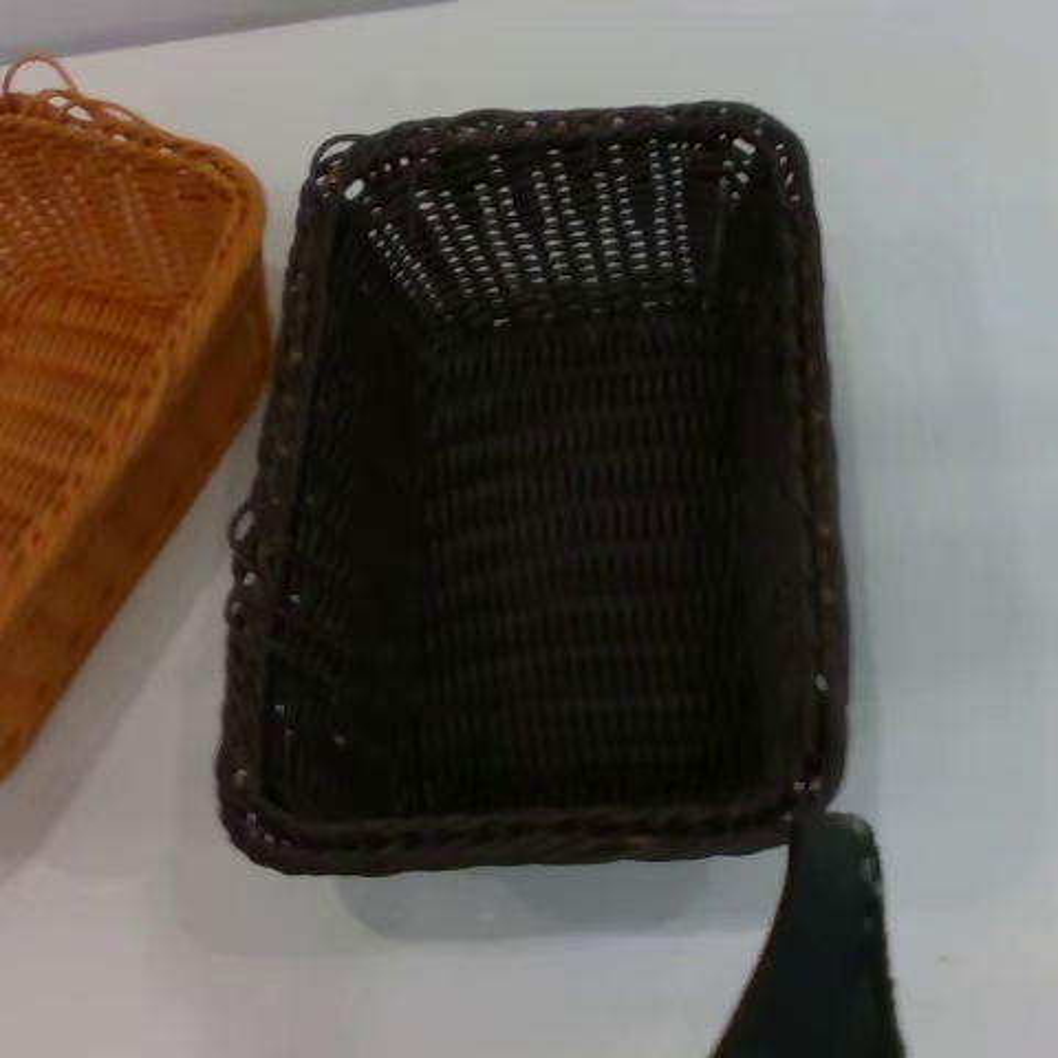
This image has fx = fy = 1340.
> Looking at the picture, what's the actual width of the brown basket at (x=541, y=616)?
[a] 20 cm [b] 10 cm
[a] 20 cm
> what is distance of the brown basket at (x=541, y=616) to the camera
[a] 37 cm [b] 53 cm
[b] 53 cm
